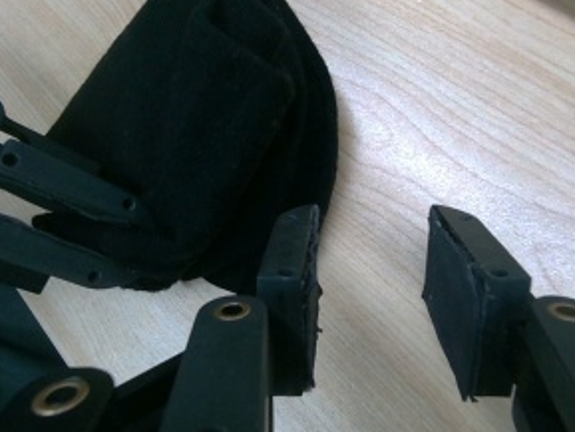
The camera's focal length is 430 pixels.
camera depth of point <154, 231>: 4.9 inches
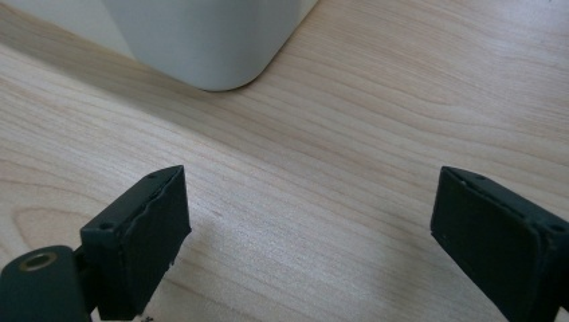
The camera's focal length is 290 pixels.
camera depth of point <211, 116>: 5.2 inches
